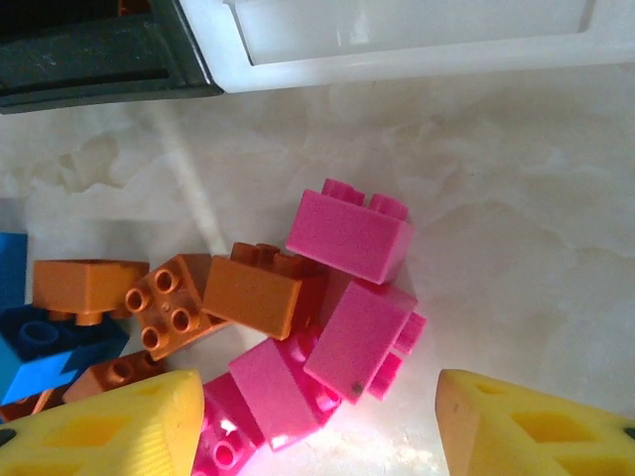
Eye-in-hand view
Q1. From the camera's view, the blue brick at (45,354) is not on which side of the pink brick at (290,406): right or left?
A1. Right

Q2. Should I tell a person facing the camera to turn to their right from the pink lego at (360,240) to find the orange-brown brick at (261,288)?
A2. Yes

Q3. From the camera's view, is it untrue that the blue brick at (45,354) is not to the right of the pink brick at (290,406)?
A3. No

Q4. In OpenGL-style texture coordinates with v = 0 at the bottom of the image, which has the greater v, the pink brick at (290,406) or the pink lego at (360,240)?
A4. The pink lego

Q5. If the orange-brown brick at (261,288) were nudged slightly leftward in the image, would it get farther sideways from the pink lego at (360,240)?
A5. Yes

